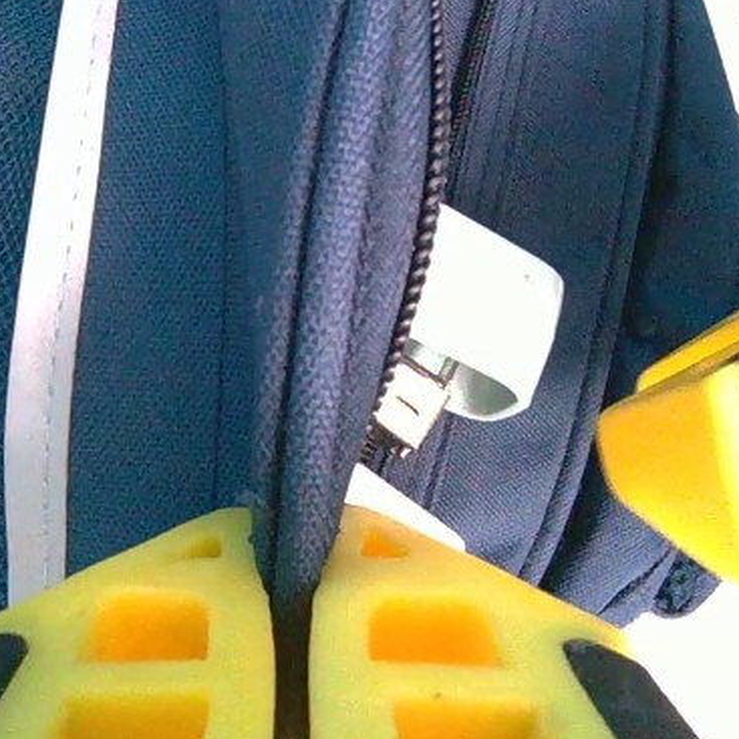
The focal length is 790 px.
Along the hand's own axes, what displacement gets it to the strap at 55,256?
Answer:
3.5 centimetres to the left, 2.1 centimetres up, 3.7 centimetres forward
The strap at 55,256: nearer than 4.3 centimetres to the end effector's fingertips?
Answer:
No
